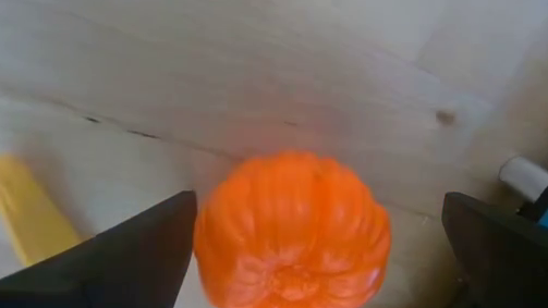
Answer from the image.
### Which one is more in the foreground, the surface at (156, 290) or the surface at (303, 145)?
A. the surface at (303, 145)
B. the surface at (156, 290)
B

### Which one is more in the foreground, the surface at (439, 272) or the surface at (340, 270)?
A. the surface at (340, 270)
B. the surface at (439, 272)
A

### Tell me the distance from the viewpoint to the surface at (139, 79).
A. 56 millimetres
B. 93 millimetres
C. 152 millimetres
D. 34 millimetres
B

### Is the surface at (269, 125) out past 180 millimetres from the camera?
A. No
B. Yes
A

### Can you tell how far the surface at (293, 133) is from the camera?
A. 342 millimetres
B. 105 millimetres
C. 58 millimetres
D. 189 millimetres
B

